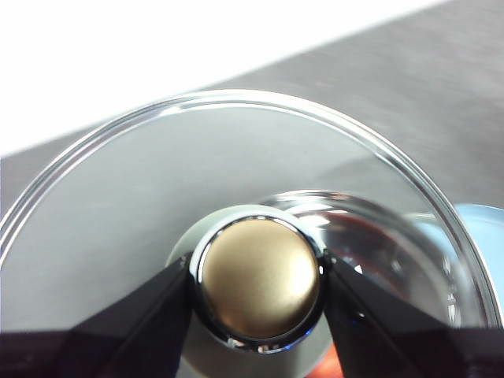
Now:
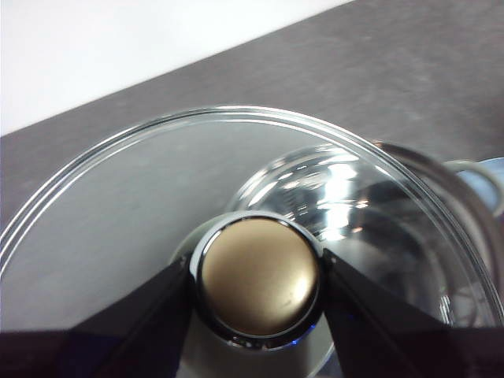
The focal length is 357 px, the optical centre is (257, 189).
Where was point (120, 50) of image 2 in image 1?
[78, 88]
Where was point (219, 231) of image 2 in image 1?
moved
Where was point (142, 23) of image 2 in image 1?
[103, 62]
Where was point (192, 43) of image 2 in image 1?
[155, 83]
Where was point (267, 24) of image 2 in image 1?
[231, 67]
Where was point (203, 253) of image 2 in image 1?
moved
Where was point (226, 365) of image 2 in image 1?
moved
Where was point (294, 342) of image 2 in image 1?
moved
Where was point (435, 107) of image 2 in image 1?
hidden
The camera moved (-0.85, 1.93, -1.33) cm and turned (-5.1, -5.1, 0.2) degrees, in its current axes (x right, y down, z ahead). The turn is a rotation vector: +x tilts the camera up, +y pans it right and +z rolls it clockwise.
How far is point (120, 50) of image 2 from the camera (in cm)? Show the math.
Match in image 1: (78, 88)
Lens distortion: small
Without the rotation = (78, 88) rotated by (5.1, 5.1, -0.2) degrees = (111, 58)
Disparity in x = 111 - 120 = -9 px, too small to triangulate
Depth ≈ 62.9 cm
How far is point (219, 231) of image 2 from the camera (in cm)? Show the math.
Match in image 1: it moved, so can't triangulate
Depth ≈ 11.5 cm
